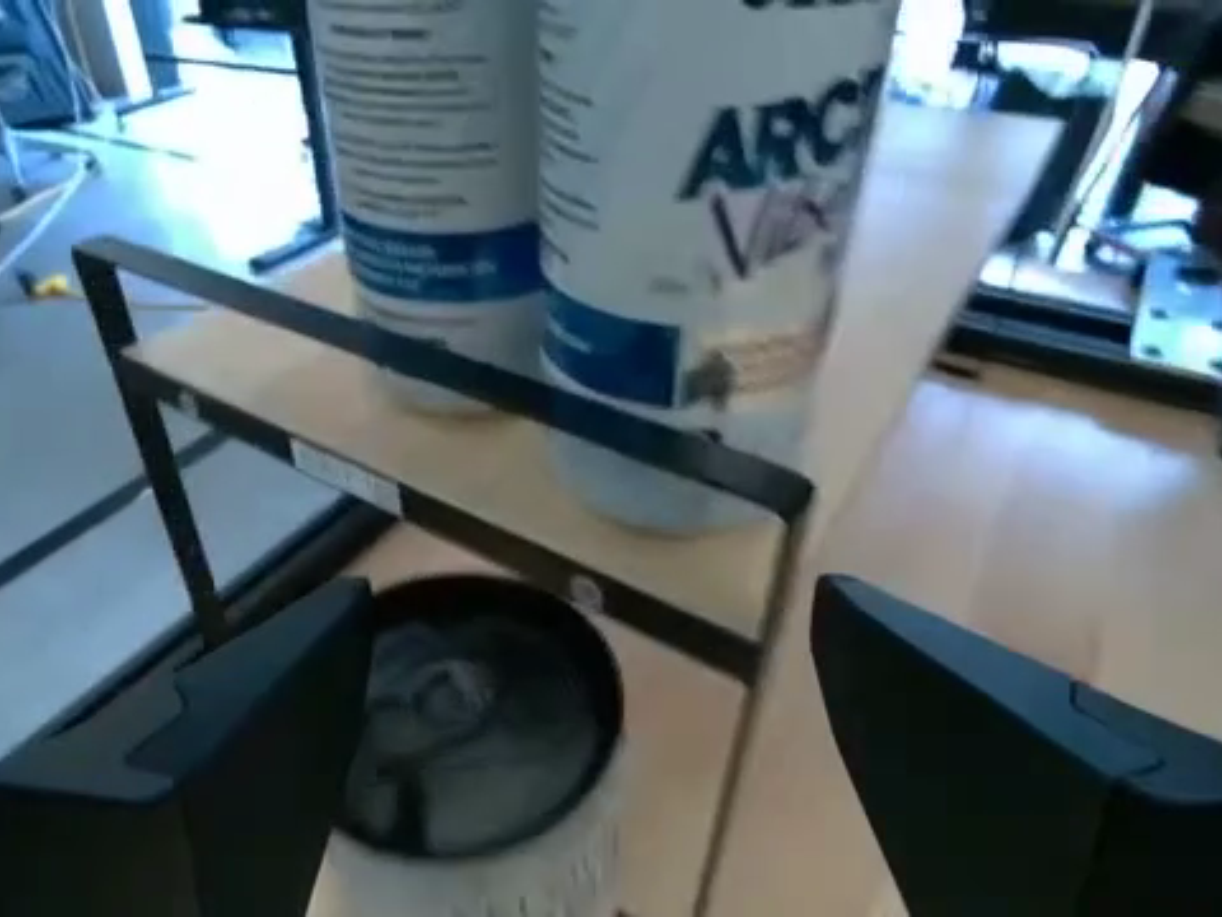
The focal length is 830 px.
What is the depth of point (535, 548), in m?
0.178
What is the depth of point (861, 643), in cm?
9.1
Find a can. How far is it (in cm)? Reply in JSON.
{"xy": [706, 98], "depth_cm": 12.3}
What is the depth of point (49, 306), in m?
2.383
